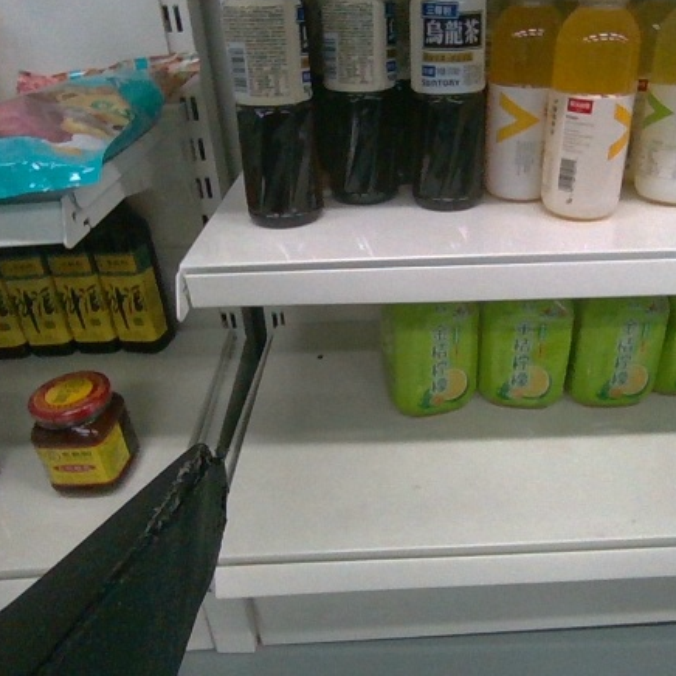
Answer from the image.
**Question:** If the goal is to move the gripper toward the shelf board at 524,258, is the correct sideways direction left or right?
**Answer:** right

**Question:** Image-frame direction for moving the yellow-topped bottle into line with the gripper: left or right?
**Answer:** left

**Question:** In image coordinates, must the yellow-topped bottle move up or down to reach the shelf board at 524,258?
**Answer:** down

